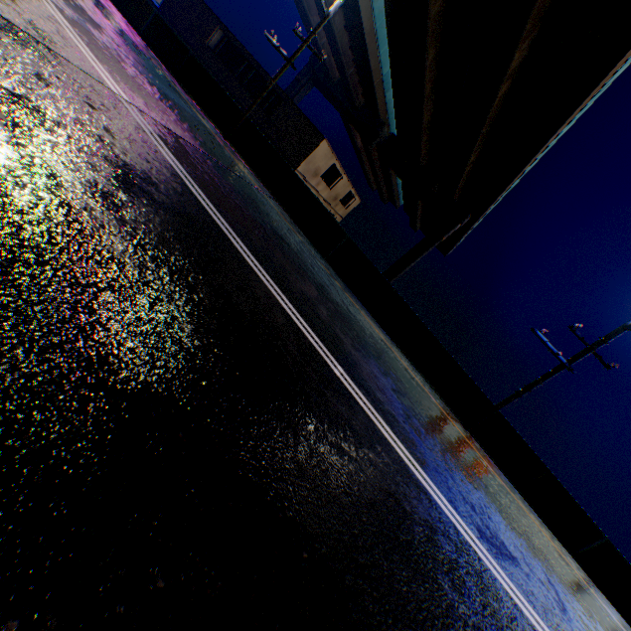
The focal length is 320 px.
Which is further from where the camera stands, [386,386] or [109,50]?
[109,50]

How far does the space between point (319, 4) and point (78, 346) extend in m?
40.8

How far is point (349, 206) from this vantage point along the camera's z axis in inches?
1498

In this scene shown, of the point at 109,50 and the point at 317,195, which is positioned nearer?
the point at 109,50

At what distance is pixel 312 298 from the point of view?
727 centimetres

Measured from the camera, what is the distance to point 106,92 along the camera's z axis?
226 inches

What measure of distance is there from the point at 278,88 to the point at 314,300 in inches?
941

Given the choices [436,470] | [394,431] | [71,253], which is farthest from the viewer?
[436,470]

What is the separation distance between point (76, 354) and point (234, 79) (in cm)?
3021

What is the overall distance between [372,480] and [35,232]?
4.00 metres

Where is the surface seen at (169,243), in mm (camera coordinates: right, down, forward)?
(-1732, -846, 3791)

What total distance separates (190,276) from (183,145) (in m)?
5.49

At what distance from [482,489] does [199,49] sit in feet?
112

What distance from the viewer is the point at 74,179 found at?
317cm

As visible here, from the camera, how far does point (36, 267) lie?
2145 mm

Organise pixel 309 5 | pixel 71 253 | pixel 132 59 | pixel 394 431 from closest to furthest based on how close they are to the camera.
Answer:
pixel 71 253 → pixel 394 431 → pixel 132 59 → pixel 309 5

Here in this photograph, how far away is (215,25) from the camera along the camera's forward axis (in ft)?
83.0

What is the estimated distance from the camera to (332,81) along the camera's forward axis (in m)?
46.3

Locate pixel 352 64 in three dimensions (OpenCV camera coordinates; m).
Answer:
(4.43, -29.85, 37.88)

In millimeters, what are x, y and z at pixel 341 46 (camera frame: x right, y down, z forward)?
(2851, -29148, 34542)

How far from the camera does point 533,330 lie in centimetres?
1097

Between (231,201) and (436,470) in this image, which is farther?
(231,201)

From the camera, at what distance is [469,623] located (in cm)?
331
